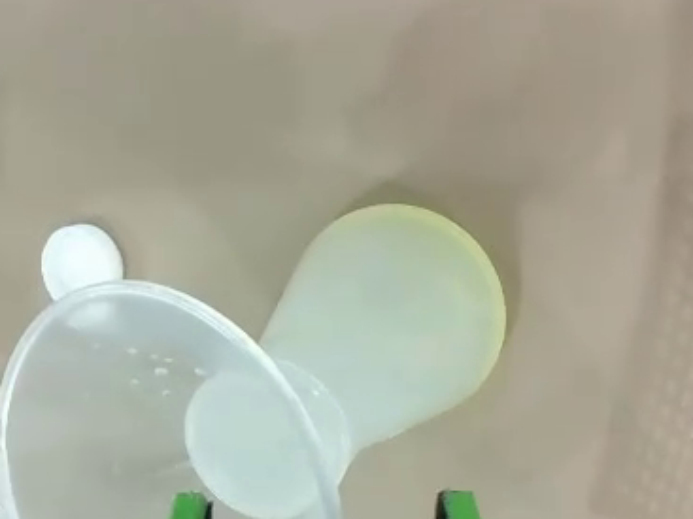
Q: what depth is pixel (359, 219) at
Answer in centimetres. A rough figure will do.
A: 32
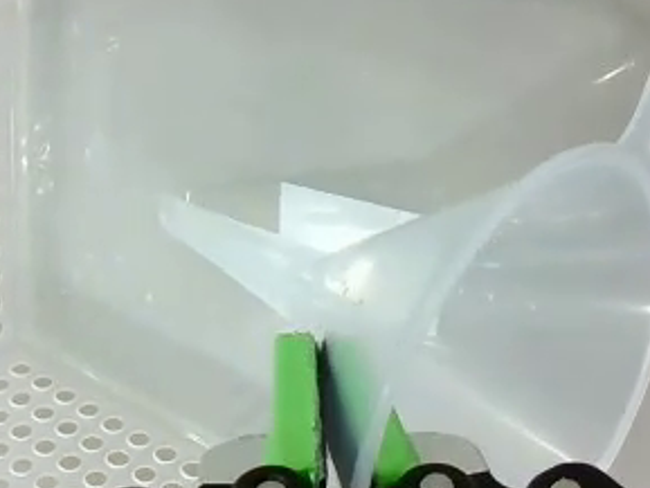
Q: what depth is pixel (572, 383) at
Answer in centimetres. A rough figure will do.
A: 17
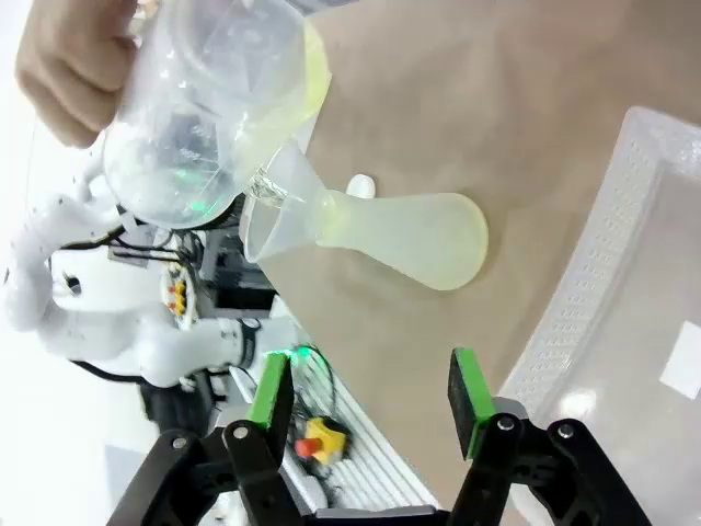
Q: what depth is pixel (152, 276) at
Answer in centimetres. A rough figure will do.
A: 325
